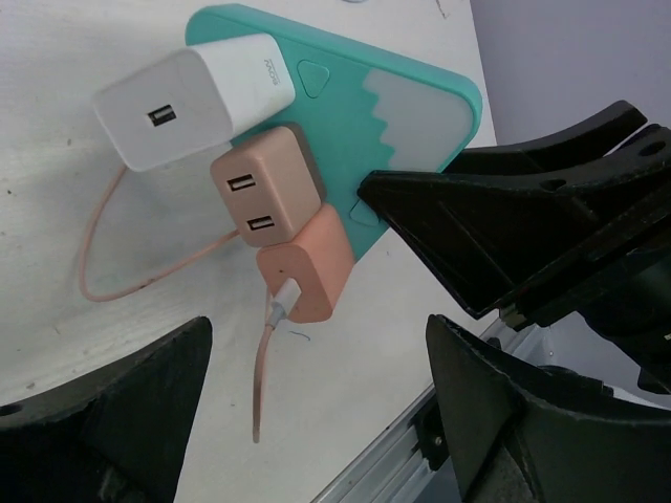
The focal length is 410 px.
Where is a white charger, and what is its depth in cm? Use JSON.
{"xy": [194, 100], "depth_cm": 13.2}
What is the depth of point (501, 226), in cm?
17.0
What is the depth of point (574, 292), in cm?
16.7
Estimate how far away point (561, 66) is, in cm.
57.7
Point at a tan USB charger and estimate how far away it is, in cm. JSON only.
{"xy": [267, 199], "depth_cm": 15.5}
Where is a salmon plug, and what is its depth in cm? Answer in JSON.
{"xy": [309, 275], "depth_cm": 17.1}
